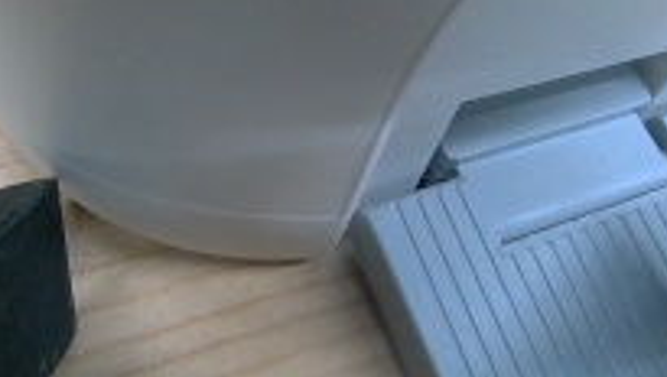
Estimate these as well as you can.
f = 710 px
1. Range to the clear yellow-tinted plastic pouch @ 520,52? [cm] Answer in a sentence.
I can't find the clear yellow-tinted plastic pouch in this picture.
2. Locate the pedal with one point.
567,287
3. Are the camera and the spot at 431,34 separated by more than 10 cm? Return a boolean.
False
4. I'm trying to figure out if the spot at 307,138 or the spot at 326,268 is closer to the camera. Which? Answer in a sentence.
The nearer to the camera, of the spot at 307,138 and the spot at 326,268, is the spot at 307,138.
